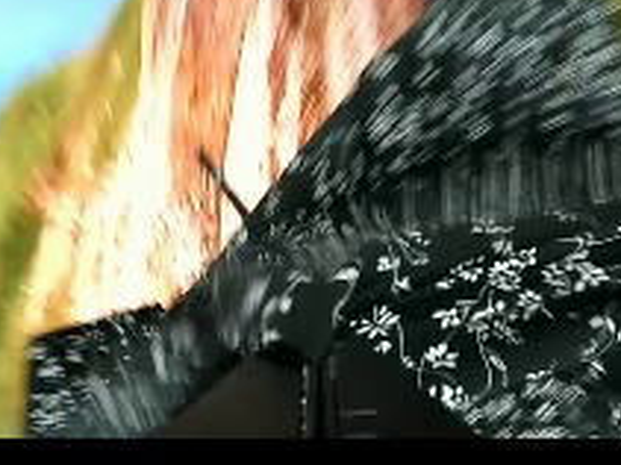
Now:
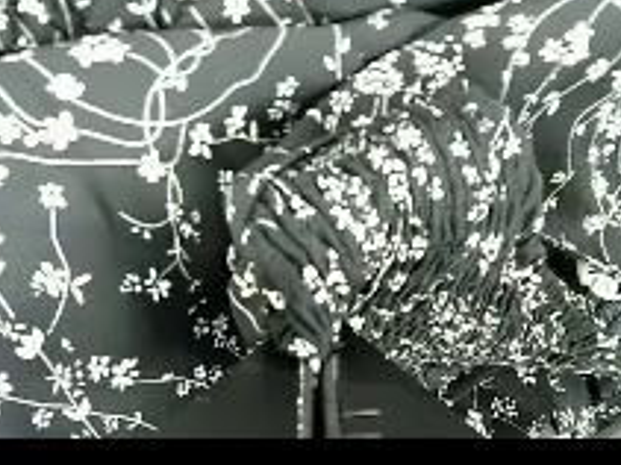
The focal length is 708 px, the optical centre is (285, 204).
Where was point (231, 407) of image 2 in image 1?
on the gripper
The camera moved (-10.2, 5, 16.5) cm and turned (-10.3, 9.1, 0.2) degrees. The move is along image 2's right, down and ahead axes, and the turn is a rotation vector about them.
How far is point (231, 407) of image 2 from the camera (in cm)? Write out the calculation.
In image 1: it moves with the camera, so can't triangulate
Depth ≈ 9.9 cm
